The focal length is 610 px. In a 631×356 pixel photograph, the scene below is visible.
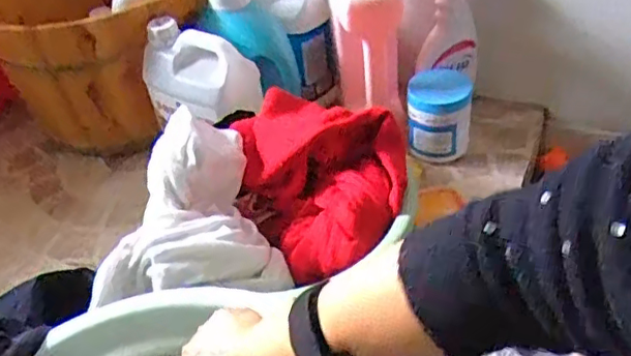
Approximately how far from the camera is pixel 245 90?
822mm

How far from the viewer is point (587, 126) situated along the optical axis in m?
0.992

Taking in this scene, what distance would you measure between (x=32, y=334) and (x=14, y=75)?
481 millimetres

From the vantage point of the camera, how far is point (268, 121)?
747 mm

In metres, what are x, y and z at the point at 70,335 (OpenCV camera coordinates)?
(-0.214, 0.138, 0.538)

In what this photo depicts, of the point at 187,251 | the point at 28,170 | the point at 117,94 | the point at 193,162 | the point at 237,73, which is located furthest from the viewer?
the point at 28,170

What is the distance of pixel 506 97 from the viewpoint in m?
1.014

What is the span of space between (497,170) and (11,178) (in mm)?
747

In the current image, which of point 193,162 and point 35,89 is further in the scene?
point 35,89

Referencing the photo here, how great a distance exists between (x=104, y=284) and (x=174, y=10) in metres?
0.442

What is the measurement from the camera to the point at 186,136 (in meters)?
0.705

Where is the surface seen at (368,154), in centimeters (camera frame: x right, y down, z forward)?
(6.1, -2.7, 70.9)

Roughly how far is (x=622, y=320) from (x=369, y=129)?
49.0 centimetres

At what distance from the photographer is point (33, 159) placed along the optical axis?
39.87 inches

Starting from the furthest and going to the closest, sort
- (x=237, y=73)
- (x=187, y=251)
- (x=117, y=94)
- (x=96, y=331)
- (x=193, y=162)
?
(x=117, y=94) > (x=237, y=73) > (x=193, y=162) > (x=187, y=251) > (x=96, y=331)

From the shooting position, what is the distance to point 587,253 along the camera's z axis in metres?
0.225

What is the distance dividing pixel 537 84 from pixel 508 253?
0.808 metres

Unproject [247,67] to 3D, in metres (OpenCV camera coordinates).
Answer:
(-0.090, -0.146, 0.813)

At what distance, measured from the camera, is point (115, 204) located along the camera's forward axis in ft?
2.961

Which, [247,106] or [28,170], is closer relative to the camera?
[247,106]

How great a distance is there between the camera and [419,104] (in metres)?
0.837

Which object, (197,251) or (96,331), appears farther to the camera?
(197,251)

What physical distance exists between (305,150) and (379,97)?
0.712ft
